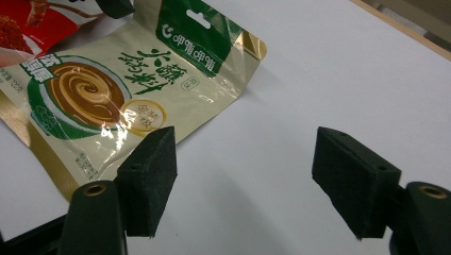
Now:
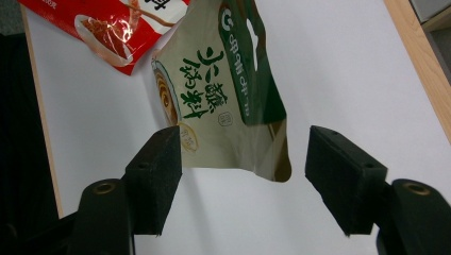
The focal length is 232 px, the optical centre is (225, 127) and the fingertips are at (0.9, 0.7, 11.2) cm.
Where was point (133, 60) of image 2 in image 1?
[42, 51]
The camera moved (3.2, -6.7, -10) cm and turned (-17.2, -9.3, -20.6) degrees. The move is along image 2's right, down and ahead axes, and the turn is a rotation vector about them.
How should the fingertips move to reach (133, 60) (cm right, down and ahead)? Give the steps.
In image 1: (42, 51)
Lens distortion: small
With the camera's turn undone = (42, 51) rotated by (17.2, 9.3, 20.6) degrees = (120, -85)
Shift in y = -85 - 60 = -145 px
Pixels from centre = -85 - 127 = -212 px
Depth = (focal length · move down - pixels from centre · move ahead) / shift = (232 · (-6.7) - (-212) · (-10)) / (-145) = (-1554.4 - 2120) / (-145) = -3674.4 / (-145) = 25.3 cm
Right of the camera = (x - centre x) · depth / focal length = (133 - 225) · 25.3 / 232 = -10.0 cm
Down from the camera = (y - centre y) · depth / focal length = (60 - 127) · 25.3 / 232 = -7.3 cm
Offset = (right, down, depth) - fingertips = (-10.0, -7.3, 25.3) - (0.9, 0.7, 11.2) = (-10.9, -8.0, 14.1) cm
Would the fingertips close on that exact spot? no
